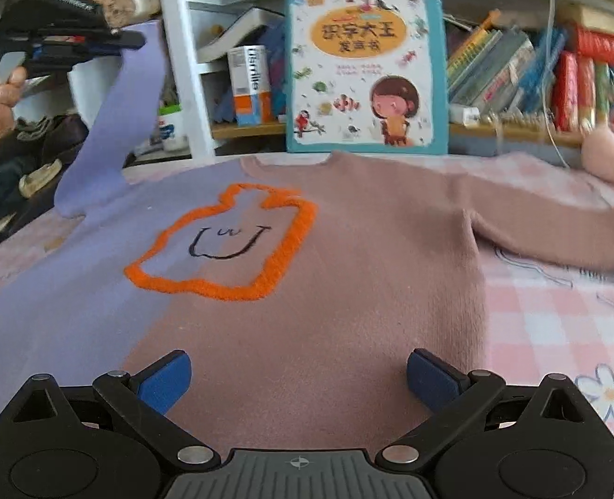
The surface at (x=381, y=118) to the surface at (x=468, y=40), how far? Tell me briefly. The distance of the surface at (x=381, y=118) from the surface at (x=468, y=40) is about 205 mm.
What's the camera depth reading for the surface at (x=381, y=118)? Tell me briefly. From where the picture was taken, the surface at (x=381, y=118) is about 475 mm away.
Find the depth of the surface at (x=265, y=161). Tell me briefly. The distance between the lens and the surface at (x=265, y=161) is 504 mm.
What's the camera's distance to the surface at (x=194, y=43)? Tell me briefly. Measured from the camera, the surface at (x=194, y=43) is 536 mm away.
